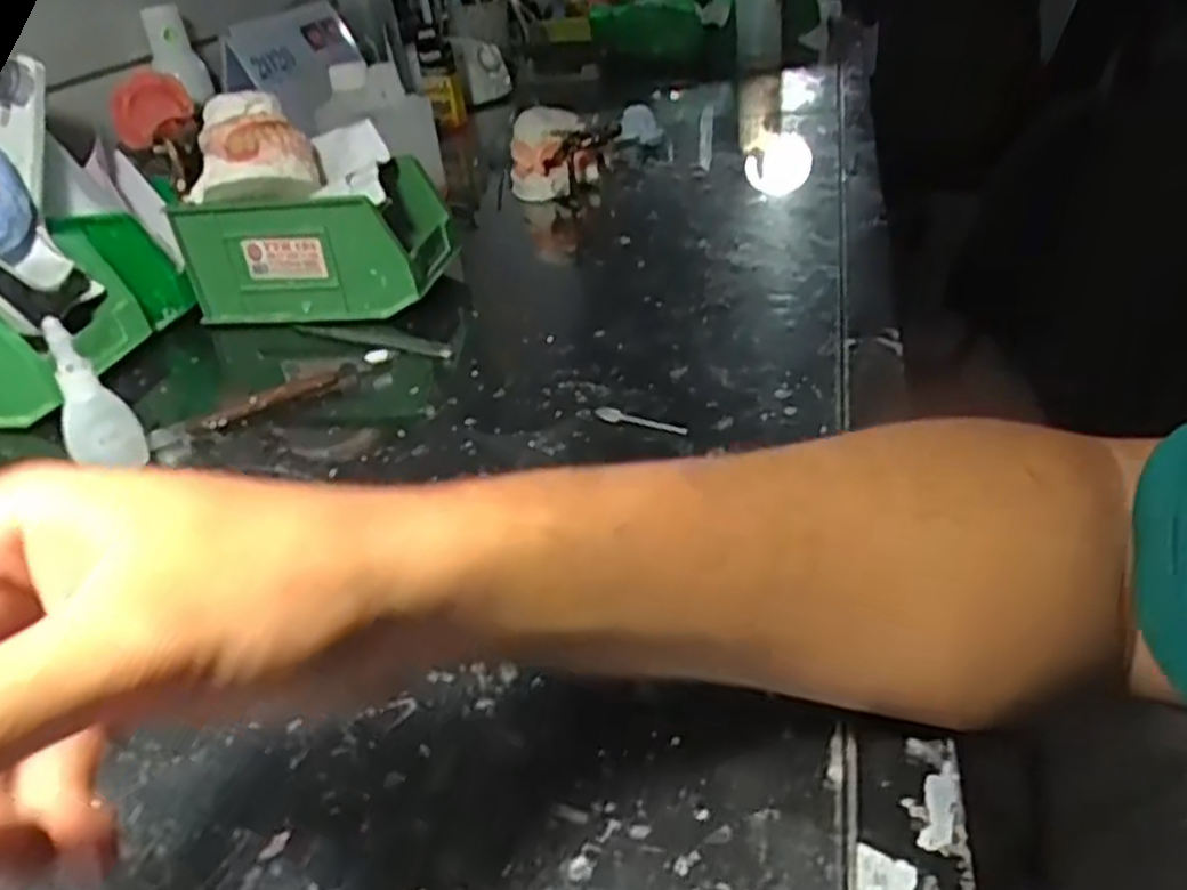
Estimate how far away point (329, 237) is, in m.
0.606
